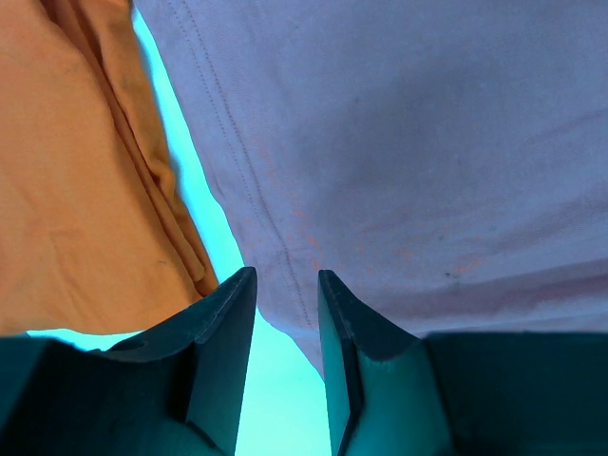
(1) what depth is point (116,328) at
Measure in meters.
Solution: Approximately 0.245m.
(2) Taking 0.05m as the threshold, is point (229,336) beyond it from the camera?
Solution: Yes.
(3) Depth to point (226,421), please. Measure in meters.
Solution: Estimated at 0.103m.
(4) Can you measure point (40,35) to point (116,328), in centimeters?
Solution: They're about 17.2cm apart.
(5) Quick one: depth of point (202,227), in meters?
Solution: It's roughly 0.225m from the lens.
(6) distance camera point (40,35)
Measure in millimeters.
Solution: 158mm from the camera.
